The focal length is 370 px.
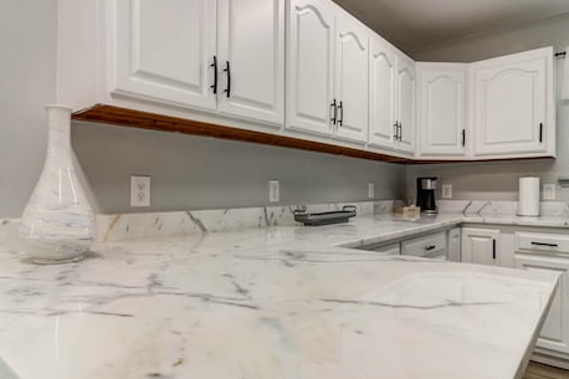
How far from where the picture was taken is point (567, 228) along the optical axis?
7.41ft

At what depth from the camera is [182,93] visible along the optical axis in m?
1.27

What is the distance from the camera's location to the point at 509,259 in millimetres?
2439

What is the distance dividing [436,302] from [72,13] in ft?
4.33

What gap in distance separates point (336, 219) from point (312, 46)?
3.07 feet

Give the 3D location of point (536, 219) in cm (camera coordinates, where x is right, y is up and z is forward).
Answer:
(169, -20, 251)

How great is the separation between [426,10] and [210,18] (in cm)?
203

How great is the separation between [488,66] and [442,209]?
1.21m

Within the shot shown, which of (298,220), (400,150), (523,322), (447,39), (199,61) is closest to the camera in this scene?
(523,322)

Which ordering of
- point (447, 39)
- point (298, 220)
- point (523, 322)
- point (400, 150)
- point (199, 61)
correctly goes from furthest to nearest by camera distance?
point (447, 39) > point (400, 150) > point (298, 220) > point (199, 61) > point (523, 322)

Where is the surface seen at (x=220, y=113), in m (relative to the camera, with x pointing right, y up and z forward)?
(-0.24, 0.28, 1.41)

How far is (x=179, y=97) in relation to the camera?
4.15 ft

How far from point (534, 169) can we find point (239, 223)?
2398mm

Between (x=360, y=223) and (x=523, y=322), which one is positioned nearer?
(x=523, y=322)

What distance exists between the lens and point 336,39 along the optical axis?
6.64 ft

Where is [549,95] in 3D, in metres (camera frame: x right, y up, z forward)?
(1.83, 0.65, 2.60)

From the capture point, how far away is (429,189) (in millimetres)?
3130

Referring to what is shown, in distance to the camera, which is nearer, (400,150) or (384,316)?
(384,316)

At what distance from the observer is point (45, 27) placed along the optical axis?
48.9 inches

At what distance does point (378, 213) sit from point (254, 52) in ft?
6.17

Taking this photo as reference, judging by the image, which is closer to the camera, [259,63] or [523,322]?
[523,322]

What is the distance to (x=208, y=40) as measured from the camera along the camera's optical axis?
1.36m

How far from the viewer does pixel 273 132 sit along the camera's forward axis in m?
1.66
